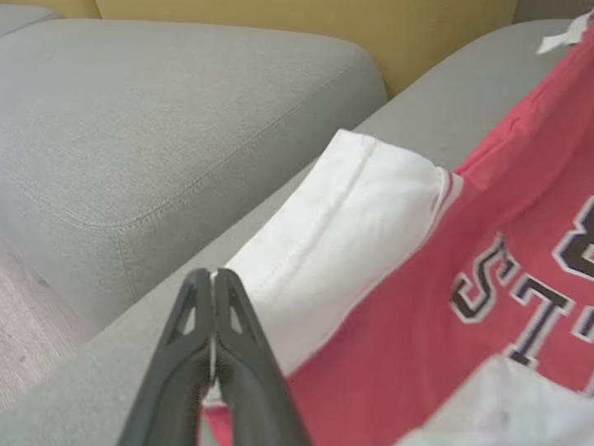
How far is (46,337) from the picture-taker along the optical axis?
0.681 metres

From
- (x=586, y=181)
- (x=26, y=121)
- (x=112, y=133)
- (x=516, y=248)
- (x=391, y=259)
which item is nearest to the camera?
(x=391, y=259)

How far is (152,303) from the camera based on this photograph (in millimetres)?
285

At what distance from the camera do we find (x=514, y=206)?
27.5 centimetres

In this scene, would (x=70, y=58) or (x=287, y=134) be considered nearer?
(x=287, y=134)

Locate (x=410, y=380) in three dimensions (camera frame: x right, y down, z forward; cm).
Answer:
(5.3, 7.5, 20.0)

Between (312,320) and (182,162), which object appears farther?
(182,162)

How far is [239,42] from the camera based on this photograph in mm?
690

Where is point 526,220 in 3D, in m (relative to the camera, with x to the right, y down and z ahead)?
(0.137, -0.001, 0.277)

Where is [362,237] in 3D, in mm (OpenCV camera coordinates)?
(24, 6, 159)

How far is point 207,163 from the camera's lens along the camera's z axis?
46.2 centimetres

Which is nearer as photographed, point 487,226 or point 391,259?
point 391,259

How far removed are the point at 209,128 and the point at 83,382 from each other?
1.129 ft

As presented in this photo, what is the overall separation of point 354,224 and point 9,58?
0.976 meters

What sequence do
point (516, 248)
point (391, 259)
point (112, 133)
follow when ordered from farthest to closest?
point (112, 133) → point (516, 248) → point (391, 259)

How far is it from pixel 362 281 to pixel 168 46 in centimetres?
69.6

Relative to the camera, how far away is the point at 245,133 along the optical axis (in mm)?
501

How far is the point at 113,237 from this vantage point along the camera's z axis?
0.400 meters

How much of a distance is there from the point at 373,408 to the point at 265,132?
388 millimetres

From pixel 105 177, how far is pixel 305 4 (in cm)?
52.3

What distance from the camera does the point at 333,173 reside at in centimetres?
17.2

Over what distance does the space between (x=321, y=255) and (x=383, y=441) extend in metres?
0.092

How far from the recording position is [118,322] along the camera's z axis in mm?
287
